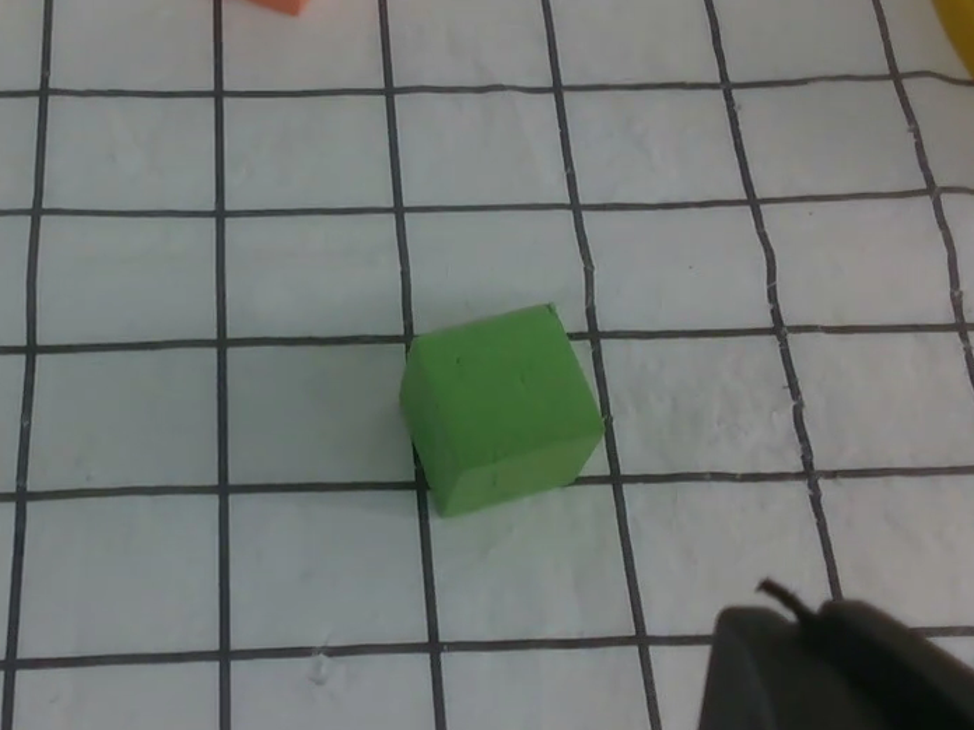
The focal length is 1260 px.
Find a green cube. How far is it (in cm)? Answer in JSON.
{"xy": [500, 406], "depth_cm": 28.3}
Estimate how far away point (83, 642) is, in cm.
29.2
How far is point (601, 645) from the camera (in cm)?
29.8
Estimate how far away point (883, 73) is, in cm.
37.7
